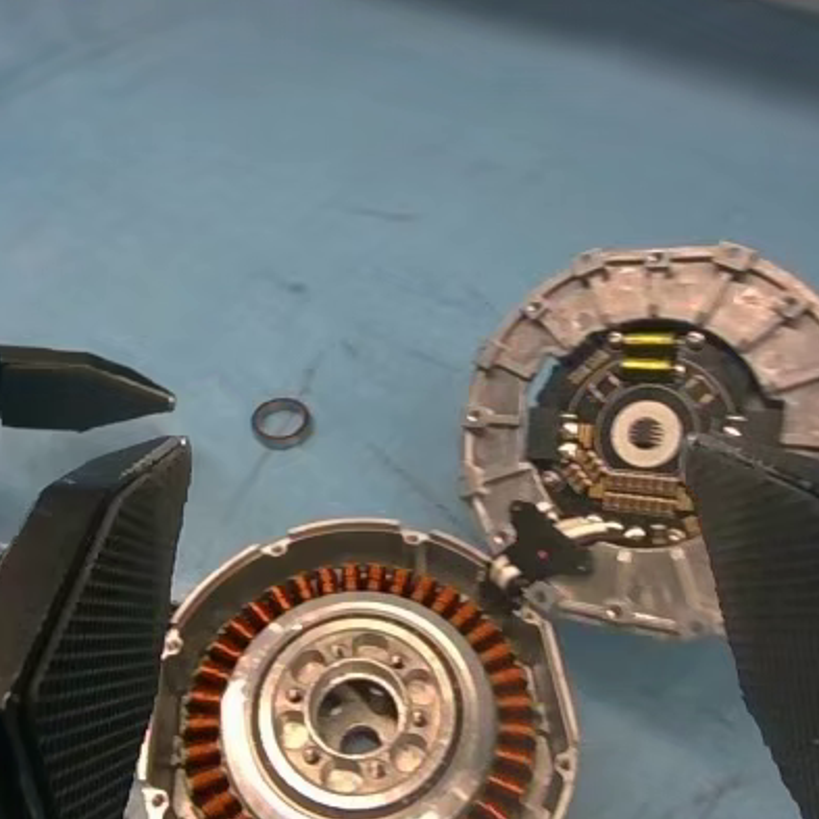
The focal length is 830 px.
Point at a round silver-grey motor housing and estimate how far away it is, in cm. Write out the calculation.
Position in the image: (640, 349)
Edges: (565, 526), (797, 278)
Size in the image = √((797 − 565)² + (526 − 278)²) = 340 px
True size ≈ 7.8 cm
Depth = focal length × true size ÷ size in the image = 830 × 7.8 ÷ 340 = 19.0 cm
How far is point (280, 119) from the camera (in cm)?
45.3
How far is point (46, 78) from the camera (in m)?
0.51
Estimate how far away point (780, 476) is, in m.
0.08
